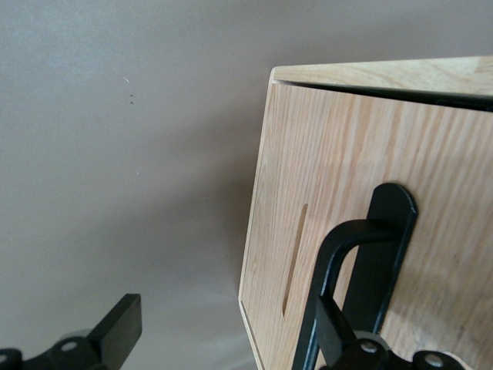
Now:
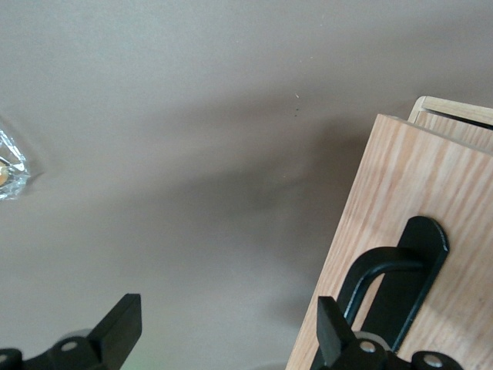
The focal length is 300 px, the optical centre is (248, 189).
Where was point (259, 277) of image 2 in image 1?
[143, 291]
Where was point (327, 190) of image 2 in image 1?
[196, 184]
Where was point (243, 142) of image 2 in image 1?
[75, 139]
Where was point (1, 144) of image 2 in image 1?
out of view
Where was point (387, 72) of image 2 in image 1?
[227, 44]
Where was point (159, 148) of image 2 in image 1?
out of view
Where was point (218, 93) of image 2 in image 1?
[25, 85]
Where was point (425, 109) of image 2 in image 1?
[278, 81]
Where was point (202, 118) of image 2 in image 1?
[13, 116]
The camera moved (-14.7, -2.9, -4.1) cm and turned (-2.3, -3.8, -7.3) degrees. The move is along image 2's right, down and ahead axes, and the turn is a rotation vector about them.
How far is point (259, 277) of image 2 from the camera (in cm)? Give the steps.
Same point in image 1: (143, 291)
Lens distortion: small
Corrected for the turn = (143, 291) rotated by (2.3, 3.8, 7.3) degrees = (155, 263)
Disparity in x = 155 - 259 = -104 px
Pixels from centre = 155 - 248 = -93 px
Depth = (focal length * move right - pixels from centre * move ahead) / disparity = (300 * (-14.7) - (-93) * (-4.1)) / (-104) = (-4410 - 381.3) / (-104) = -4791.3 / (-104) = 46.1 cm
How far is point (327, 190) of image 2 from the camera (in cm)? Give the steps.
Same point in image 1: (196, 184)
Lens distortion: small
Corrected for the turn = (196, 184) rotated by (2.3, 3.8, 7.3) degrees = (218, 167)
Disparity in x = 218 - 327 = -109 px
Pixels from centre = 218 - 248 = -30 px
Depth = (focal length * move right - pixels from centre * move ahead) / disparity = (300 * (-14.7) - (-30) * (-4.1)) / (-109) = (-4410 - 123) / (-109) = -4533 / (-109) = 41.6 cm
